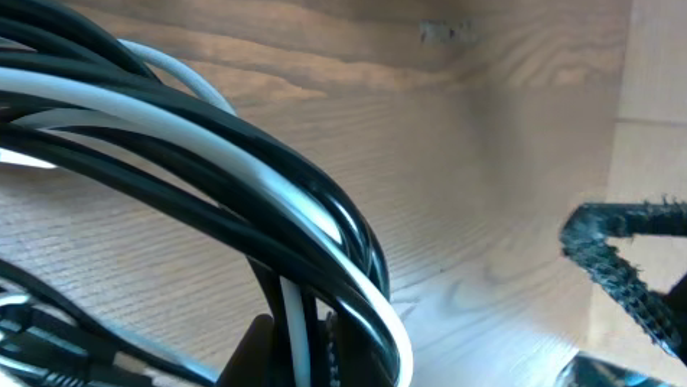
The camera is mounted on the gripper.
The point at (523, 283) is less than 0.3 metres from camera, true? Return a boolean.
false

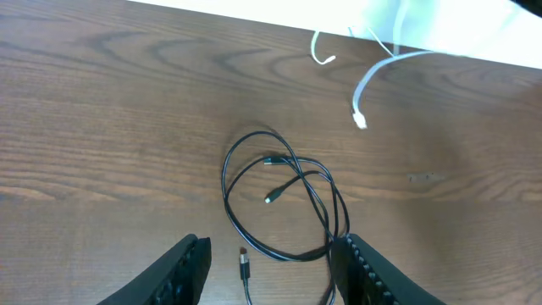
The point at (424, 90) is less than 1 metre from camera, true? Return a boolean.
true

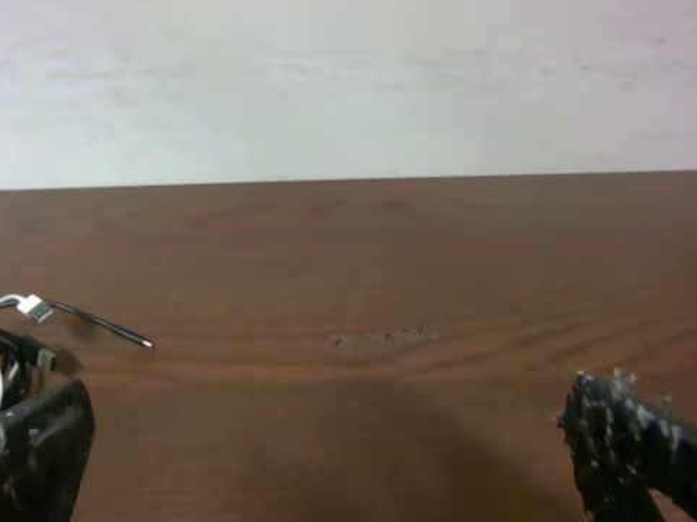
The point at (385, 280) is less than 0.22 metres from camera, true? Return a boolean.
false

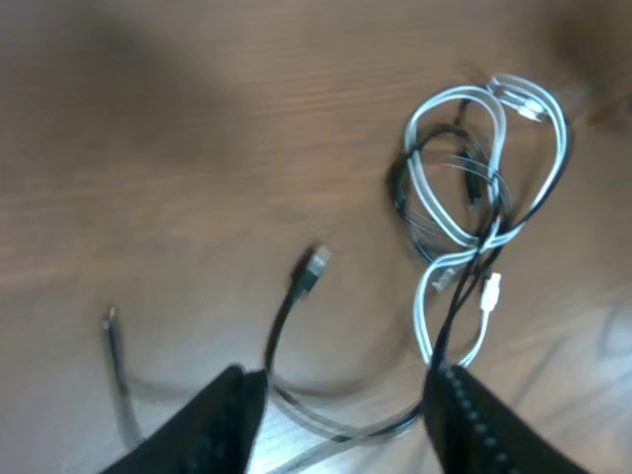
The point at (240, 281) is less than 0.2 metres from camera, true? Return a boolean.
false

